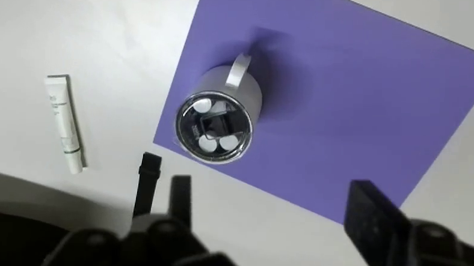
- If the arm must approach the white tube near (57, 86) from the side without crossing over the mug in the image, should it come from the left or right?
- left
- Trading the positions of the white tube and the mug, which of them, the mug or the white tube, moves to the right?
- the white tube
